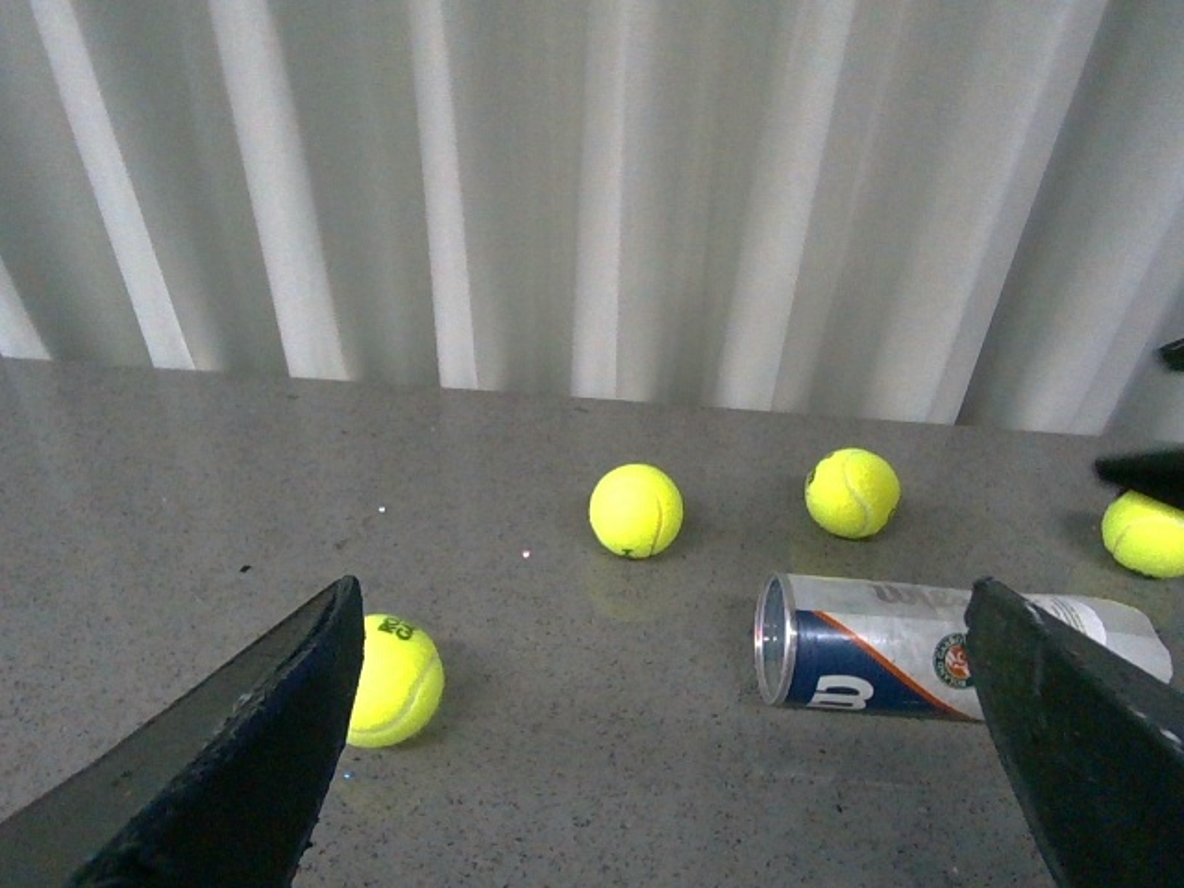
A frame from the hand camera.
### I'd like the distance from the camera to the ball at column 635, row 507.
506 mm

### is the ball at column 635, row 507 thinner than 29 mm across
no

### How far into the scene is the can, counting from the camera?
390 mm

